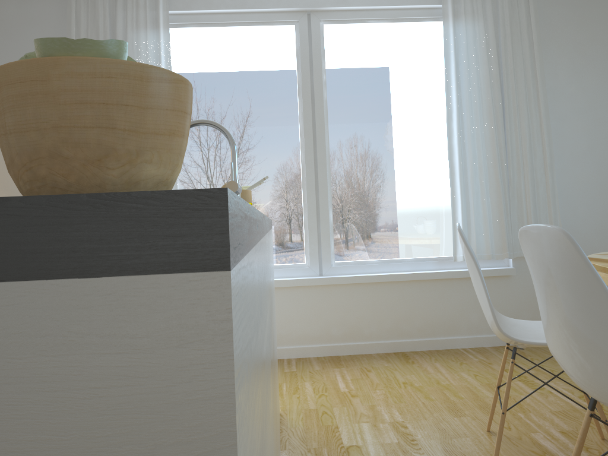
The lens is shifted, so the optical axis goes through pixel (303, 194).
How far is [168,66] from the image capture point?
3672mm

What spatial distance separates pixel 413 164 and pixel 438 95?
1.79 ft

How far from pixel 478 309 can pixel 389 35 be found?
6.83 feet

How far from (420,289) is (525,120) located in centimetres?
141

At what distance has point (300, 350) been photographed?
3.62m

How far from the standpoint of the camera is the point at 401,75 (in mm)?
3868

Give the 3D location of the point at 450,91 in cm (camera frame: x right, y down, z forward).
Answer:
(105, -74, 375)

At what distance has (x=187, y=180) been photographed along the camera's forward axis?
3.75 metres

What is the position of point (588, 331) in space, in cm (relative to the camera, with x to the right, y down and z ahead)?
(66, 32, 123)

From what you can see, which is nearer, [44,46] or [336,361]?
[44,46]

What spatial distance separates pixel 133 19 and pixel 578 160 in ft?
10.9

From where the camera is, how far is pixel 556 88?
383 cm

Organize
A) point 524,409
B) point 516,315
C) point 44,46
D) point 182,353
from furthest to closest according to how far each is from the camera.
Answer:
point 516,315
point 524,409
point 44,46
point 182,353

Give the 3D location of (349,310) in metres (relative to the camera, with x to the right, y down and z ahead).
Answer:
(0.32, 0.81, 3.66)

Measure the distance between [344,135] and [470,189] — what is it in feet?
3.17

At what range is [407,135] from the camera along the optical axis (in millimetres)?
3847

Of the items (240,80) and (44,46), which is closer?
(44,46)

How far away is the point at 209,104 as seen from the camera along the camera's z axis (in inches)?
149

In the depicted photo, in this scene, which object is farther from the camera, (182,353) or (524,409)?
(524,409)

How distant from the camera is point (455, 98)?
3.72 metres

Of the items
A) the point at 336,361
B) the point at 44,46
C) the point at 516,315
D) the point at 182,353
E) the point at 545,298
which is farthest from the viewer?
the point at 516,315

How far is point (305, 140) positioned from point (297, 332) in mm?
1349

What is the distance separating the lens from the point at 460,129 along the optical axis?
371 cm
